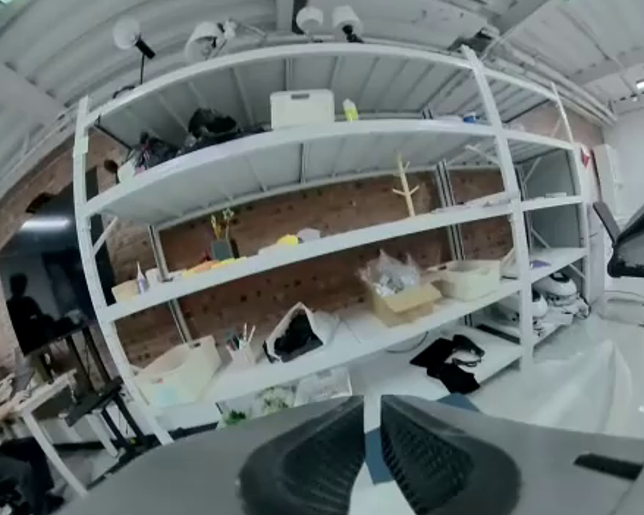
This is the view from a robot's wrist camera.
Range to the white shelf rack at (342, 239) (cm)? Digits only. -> 78.3
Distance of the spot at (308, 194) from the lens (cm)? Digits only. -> 141.1
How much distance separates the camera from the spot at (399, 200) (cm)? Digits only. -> 147.5
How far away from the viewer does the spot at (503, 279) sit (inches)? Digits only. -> 39.3
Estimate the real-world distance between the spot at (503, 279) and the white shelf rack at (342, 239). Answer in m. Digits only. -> 1.003
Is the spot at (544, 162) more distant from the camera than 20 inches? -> yes
